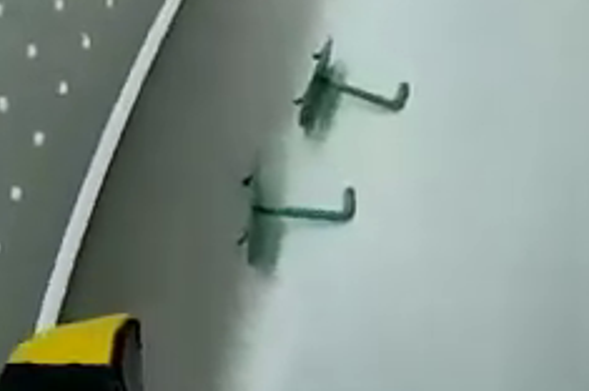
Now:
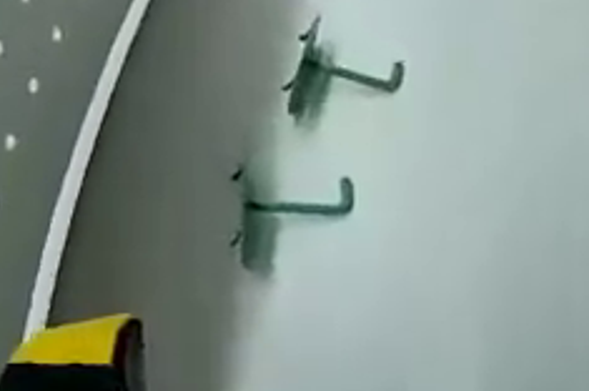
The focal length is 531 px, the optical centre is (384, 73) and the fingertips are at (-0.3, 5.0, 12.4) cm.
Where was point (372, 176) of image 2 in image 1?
[376, 188]
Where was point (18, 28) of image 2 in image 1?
[51, 34]
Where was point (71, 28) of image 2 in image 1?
[99, 37]
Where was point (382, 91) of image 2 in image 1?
[388, 109]
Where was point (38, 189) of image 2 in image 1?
[60, 186]
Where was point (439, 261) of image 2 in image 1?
[436, 270]
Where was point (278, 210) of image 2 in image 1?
[284, 214]
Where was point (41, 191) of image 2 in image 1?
[62, 190]
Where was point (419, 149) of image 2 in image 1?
[426, 163]
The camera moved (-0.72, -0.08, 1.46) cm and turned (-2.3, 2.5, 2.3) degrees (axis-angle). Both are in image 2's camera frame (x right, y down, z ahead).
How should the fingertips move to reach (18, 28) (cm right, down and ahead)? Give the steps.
Same point in image 1: (51, 34)
Lens distortion: too large to triangulate
Depth ≈ 16.9 cm
Right of the camera ≈ -14.1 cm
Down from the camera ≈ -1.7 cm
Offset = (right, down, depth) - fingertips = (-14.1, -1.7, 16.9) - (-0.3, 5.0, 12.4) = (-13.8, -6.7, 4.5) cm
If I closed now, would that point be between the fingertips? no
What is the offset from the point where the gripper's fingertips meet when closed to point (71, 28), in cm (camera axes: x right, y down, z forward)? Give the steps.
Same point in image 1: (99, 37)
Lens distortion: too large to triangulate
Depth ≈ 20.5 cm
Right of the camera ≈ -13.9 cm
Down from the camera ≈ -2.0 cm
Offset = (right, down, depth) - fingertips = (-13.9, -2.0, 20.5) - (-0.3, 5.0, 12.4) = (-13.6, -7.0, 8.1) cm
If I closed now, would that point be between the fingertips? no
